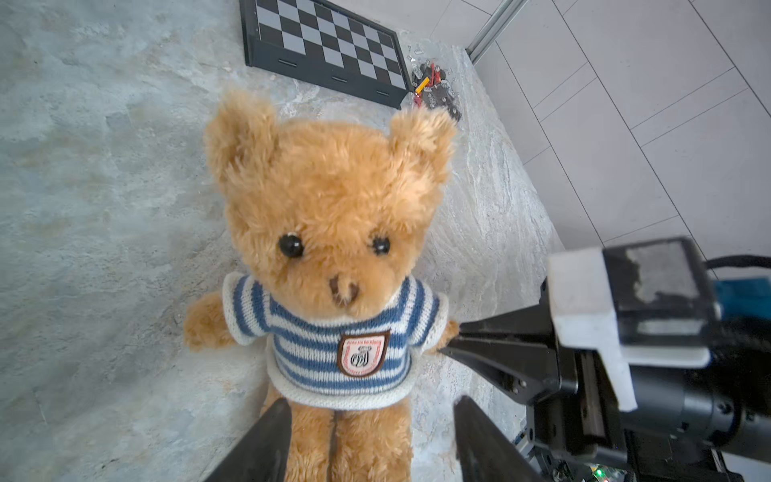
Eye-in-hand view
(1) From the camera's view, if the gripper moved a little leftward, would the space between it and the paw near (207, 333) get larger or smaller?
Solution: smaller
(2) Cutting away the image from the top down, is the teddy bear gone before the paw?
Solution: yes
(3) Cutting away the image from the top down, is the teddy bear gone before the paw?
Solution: yes
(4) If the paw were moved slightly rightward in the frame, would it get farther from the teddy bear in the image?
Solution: no
